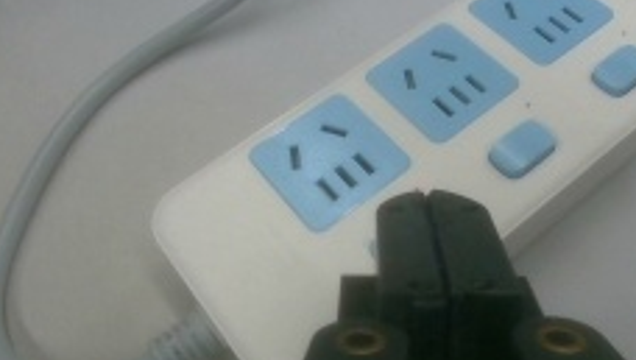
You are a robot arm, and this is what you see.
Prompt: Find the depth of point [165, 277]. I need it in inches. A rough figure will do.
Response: ~8 inches

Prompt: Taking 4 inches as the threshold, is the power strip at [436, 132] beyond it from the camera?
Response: yes

